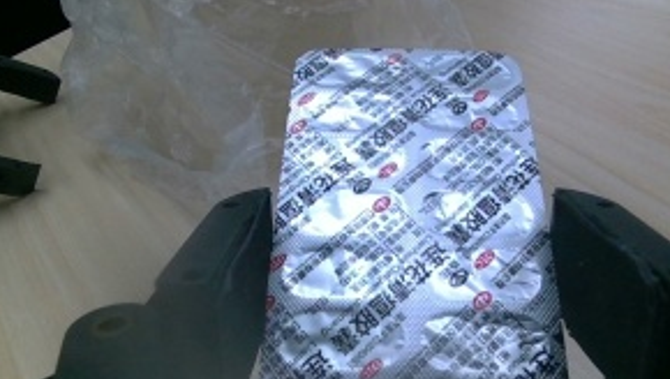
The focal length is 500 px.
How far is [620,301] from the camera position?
7.2 centimetres

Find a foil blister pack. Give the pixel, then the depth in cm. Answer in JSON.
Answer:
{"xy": [410, 229], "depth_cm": 9.0}

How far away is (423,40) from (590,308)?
206mm

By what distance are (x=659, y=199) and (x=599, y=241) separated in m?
0.179

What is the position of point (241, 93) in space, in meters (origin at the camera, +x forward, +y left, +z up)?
(0.227, 0.041, 0.043)

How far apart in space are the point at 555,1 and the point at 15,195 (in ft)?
1.207

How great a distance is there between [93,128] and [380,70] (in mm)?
249

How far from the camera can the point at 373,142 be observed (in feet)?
0.324

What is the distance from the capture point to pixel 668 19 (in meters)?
0.302

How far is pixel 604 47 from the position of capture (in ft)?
0.973

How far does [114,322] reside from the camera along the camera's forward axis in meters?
0.067

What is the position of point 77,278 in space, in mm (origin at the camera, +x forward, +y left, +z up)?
(264, 132, -46)

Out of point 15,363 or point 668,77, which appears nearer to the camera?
point 15,363

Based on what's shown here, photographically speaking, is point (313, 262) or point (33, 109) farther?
point (33, 109)

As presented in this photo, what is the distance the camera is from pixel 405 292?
0.085m

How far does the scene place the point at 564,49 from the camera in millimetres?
302

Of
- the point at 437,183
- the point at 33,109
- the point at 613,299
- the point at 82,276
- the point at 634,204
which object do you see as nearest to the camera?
the point at 613,299

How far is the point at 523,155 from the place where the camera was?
3.76 inches
